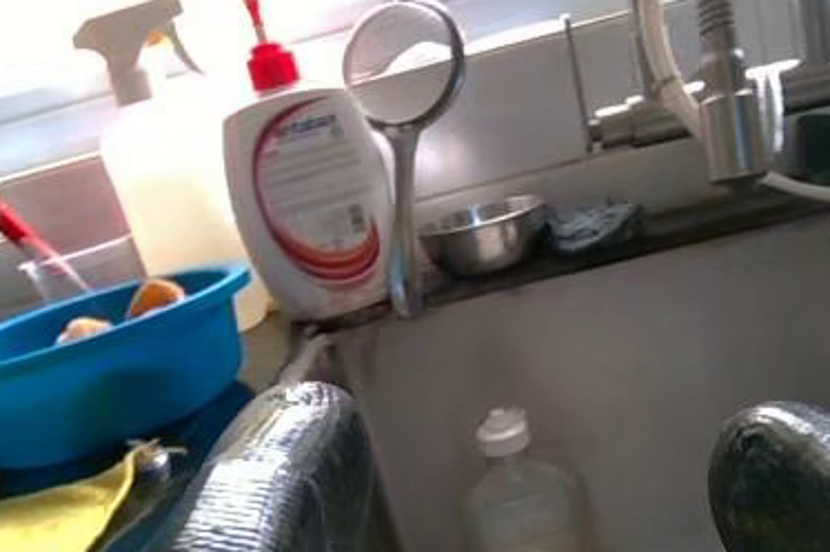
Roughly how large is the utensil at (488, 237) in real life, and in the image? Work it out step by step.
True size ≈ 7.2 cm
Opposite edges: (428, 252), (542, 224)
Apparent size = √((542 − 428)² + (252 − 224)²) = 117 px
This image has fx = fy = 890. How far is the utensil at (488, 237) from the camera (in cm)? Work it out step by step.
Distance = focal length × true size / apparent size = 890 × 7.2 / 117 = 54.8 cm
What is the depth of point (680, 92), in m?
0.50
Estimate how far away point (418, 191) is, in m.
0.57
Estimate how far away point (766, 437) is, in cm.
9.3
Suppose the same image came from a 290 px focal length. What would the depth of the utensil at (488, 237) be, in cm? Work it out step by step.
Distance = focal length × true size / apparent size = 290 × 7.2 / 117 = 17.8 cm
